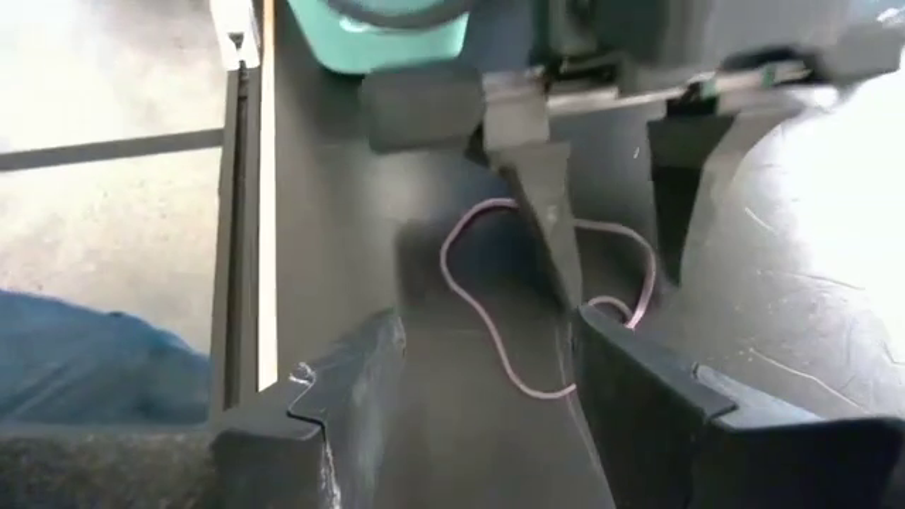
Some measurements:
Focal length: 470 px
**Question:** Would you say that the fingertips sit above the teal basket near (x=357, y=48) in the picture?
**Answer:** no

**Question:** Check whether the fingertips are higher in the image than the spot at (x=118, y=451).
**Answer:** yes

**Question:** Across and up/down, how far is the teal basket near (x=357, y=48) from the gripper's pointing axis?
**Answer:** 2.4 inches left, then 2.8 inches up

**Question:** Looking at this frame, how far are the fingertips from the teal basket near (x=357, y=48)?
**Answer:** 7.9 inches

